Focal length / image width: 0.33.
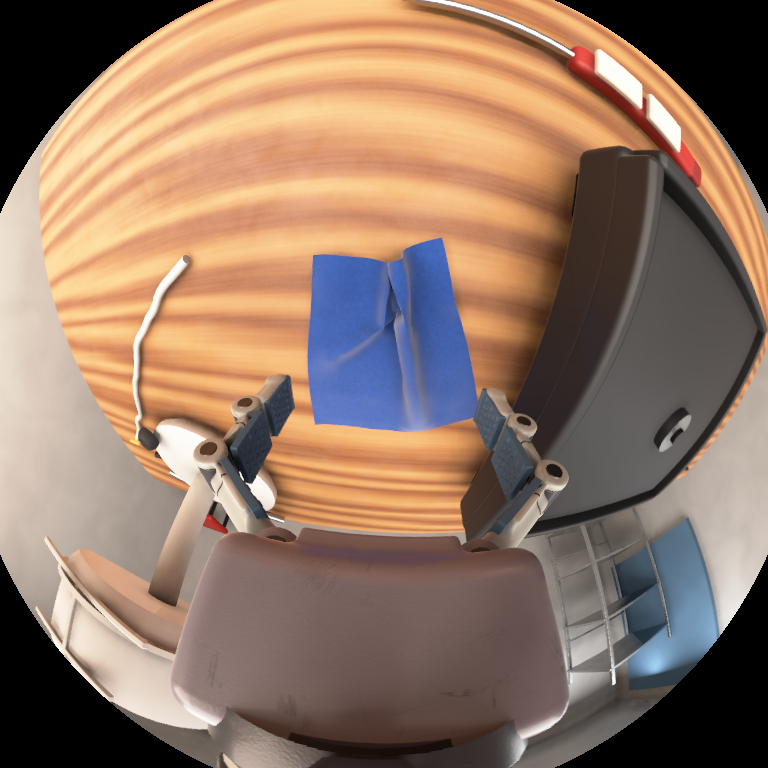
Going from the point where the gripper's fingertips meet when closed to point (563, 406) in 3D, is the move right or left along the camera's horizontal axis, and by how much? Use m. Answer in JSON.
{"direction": "right", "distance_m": 0.112}

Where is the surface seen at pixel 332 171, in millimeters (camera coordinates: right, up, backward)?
(-35, 143, -125)

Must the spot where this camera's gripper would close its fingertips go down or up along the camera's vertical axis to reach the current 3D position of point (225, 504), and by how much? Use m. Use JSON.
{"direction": "down", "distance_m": 0.034}

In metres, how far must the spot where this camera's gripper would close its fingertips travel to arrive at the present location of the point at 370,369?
0.085

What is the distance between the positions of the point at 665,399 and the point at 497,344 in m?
0.194

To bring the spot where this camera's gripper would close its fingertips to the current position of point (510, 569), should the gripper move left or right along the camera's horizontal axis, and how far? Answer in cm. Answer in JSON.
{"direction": "right", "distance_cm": 2.5}

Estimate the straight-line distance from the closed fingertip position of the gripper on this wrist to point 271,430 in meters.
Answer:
0.064

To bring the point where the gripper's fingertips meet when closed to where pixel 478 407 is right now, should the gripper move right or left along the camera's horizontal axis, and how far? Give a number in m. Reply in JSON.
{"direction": "right", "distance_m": 0.053}

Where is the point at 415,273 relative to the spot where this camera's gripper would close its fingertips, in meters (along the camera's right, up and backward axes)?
(0.021, 0.086, -0.027)

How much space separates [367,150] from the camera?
116mm

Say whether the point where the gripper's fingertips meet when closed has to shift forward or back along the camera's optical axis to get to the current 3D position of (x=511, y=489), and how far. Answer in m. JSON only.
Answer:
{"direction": "back", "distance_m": 0.049}

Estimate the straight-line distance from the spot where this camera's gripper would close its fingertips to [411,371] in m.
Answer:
0.055

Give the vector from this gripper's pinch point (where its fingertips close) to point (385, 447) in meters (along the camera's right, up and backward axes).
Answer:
(0.001, -0.066, -0.147)

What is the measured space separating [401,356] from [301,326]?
0.287 feet

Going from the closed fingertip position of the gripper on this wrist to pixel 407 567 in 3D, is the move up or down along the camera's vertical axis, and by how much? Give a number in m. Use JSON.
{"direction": "down", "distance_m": 0.028}

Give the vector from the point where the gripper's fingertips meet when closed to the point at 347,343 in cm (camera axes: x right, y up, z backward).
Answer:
(-3.0, 4.0, -5.8)

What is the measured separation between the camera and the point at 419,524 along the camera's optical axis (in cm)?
43.1

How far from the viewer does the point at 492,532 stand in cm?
6.6

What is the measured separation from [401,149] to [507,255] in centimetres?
10.7

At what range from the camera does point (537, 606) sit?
0.096 feet
